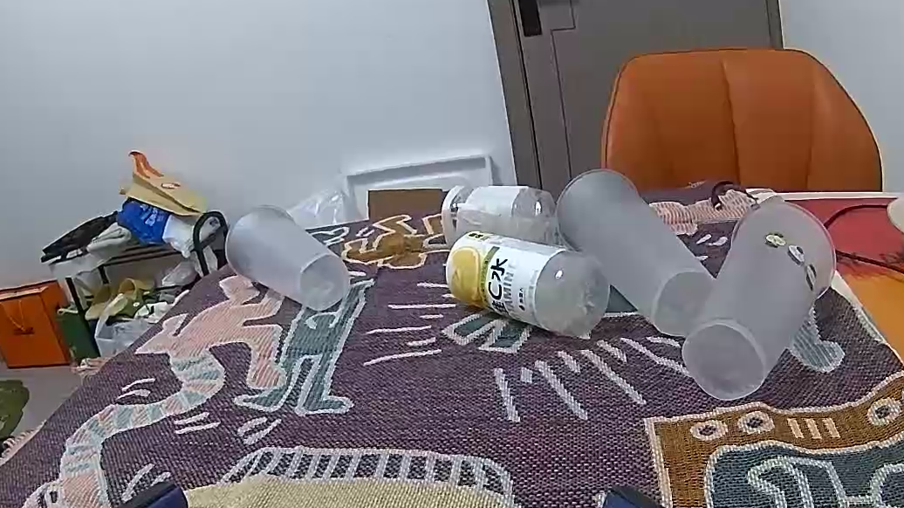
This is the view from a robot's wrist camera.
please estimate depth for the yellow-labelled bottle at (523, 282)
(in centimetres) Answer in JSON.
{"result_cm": 46.0}
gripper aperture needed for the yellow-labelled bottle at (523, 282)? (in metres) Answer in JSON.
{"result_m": 0.060}
